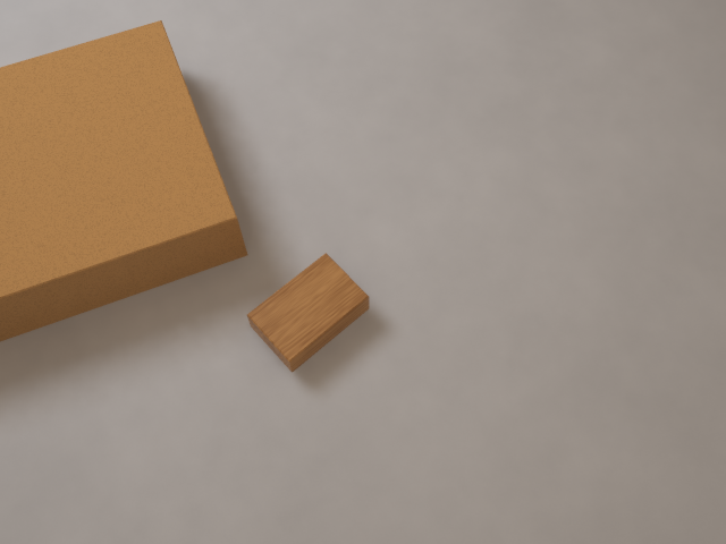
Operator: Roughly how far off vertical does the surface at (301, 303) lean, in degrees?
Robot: About 90 deg
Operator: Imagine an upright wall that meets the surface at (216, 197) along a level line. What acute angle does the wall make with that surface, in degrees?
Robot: About 90 deg
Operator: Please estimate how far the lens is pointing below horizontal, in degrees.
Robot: About 64 deg
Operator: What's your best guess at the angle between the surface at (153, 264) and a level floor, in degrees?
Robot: About 90 deg
